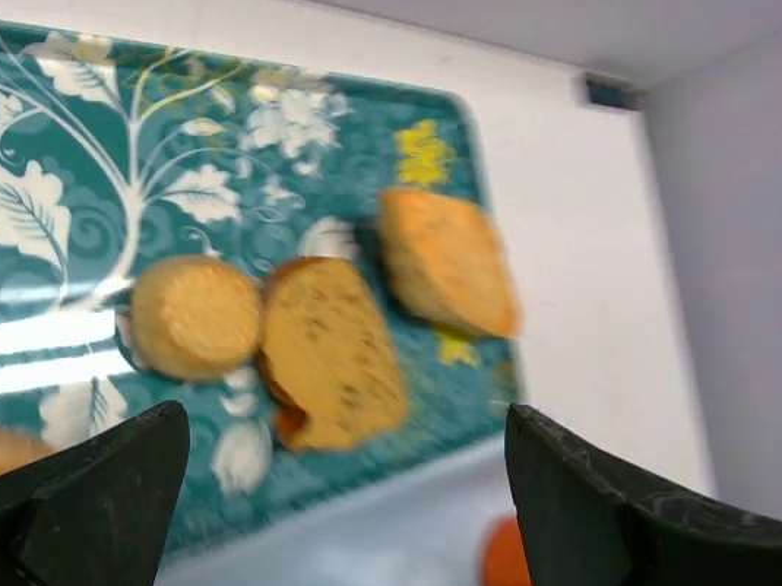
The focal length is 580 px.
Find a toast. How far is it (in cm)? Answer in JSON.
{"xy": [328, 364], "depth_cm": 33.1}
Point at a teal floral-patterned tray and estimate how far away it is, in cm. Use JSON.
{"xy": [75, 160], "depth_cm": 28.3}
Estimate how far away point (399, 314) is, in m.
0.40
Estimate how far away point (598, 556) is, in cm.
8.8
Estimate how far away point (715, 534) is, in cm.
6.5
